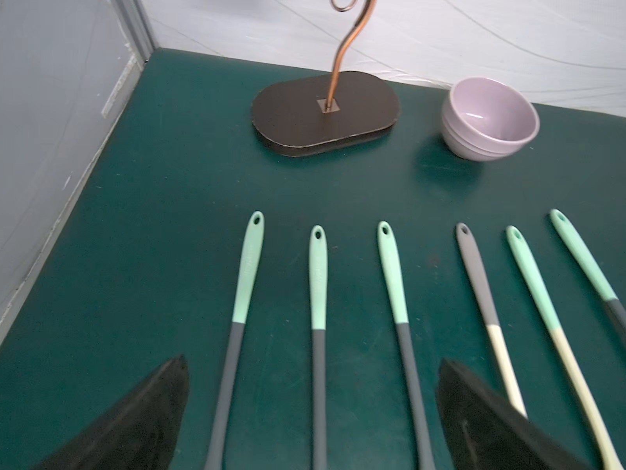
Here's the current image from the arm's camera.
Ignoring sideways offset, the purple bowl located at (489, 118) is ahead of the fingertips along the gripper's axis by thirty-two centimetres.
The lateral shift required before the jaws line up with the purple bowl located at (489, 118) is twenty-four centimetres to the right.
